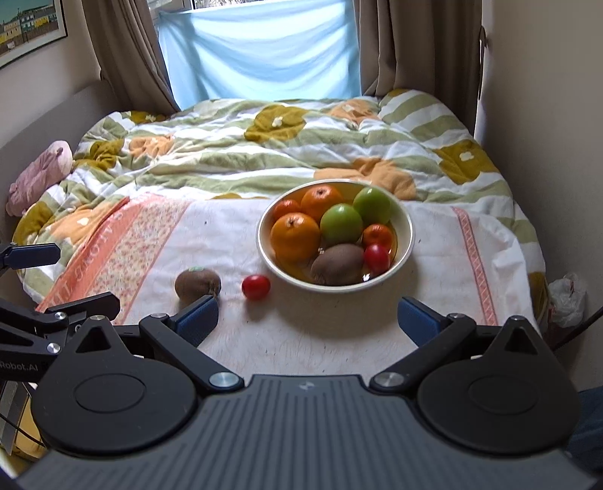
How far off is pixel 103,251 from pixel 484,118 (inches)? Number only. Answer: 60.3
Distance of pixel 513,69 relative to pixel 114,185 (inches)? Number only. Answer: 66.5
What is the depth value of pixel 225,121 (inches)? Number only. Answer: 45.4
